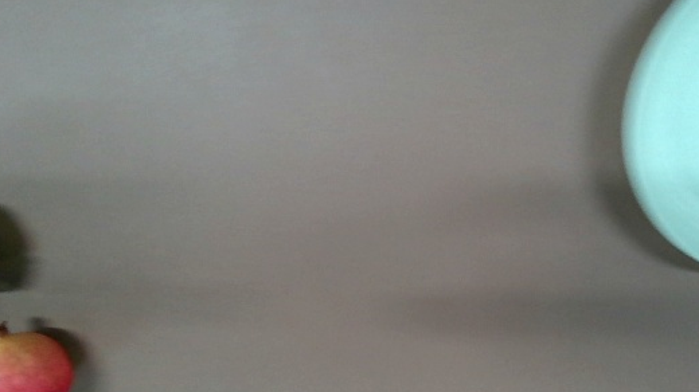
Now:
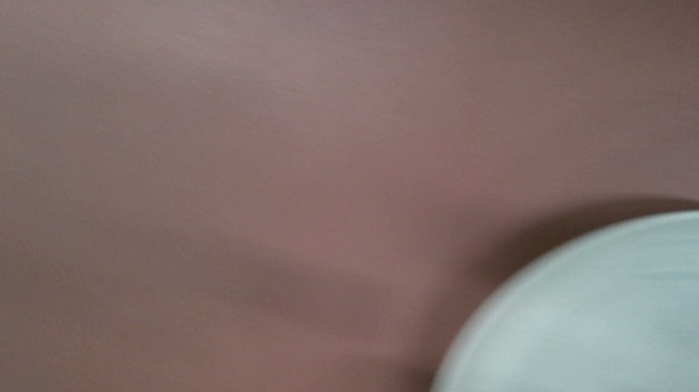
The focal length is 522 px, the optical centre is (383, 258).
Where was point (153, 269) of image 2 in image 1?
[391, 123]
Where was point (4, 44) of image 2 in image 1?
out of view
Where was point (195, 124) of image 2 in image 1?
[401, 4]
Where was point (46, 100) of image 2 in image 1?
[288, 24]
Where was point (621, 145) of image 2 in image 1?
out of view
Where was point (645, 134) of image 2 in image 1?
out of view
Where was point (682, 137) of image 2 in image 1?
out of view
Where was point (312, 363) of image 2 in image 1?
[522, 152]
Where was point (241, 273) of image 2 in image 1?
[456, 103]
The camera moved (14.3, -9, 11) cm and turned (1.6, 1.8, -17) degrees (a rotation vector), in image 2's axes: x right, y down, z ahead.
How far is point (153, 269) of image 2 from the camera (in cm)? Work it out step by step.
Same point in image 1: (391, 123)
Lens distortion: small
Without the rotation = (391, 123) rotated by (-1.6, -1.8, 17) degrees = (412, 144)
Shift in x = 412 - 153 = 259 px
Pixels from centre = 412 - 383 = 29 px
Depth = (focal length * move right - pixels from centre * move ahead) / shift = (522 * 14.3 - 29 * 11) / 259 = (7464.6 - 319) / 259 = 7145.6 / 259 = 27.6 cm
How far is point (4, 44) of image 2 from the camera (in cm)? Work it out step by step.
Same point in image 1: out of view, so can't triangulate
Estimated depth ≈ 26.1 cm
